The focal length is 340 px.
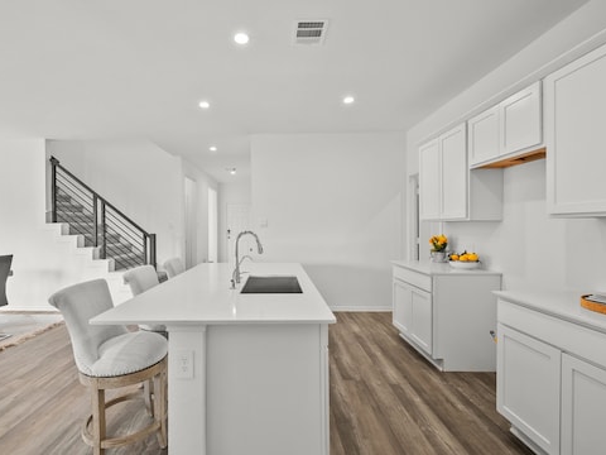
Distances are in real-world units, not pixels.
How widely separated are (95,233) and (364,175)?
172 inches

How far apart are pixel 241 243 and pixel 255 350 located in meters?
6.37

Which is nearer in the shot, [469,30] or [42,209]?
[469,30]

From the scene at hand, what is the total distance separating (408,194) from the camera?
5.15 metres

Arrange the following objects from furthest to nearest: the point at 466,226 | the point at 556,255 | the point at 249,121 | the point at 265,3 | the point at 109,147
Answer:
the point at 109,147, the point at 249,121, the point at 466,226, the point at 556,255, the point at 265,3

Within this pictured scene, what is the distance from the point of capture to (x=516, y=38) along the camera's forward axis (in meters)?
2.73

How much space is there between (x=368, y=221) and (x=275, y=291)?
10.3ft

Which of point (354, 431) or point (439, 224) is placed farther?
point (439, 224)

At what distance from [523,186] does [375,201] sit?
7.74 ft

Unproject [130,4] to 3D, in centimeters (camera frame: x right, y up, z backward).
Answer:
(-108, 139, -202)

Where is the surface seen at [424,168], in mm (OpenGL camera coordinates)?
(1326, 652, -3947)

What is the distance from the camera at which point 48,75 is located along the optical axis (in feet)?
9.43

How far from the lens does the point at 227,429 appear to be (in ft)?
5.21

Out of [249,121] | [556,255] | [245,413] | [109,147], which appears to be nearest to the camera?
[245,413]

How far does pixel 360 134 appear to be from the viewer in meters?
5.14

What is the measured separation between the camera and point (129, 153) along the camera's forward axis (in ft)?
22.2

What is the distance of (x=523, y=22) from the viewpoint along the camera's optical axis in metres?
2.51

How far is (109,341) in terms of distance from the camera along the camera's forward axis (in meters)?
1.80

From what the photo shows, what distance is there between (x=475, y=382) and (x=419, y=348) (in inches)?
22.4

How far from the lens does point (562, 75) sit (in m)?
2.07

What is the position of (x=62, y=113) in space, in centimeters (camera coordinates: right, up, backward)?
(-293, 139, -385)

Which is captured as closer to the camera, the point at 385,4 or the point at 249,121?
the point at 385,4

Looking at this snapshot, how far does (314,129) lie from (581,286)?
136 inches
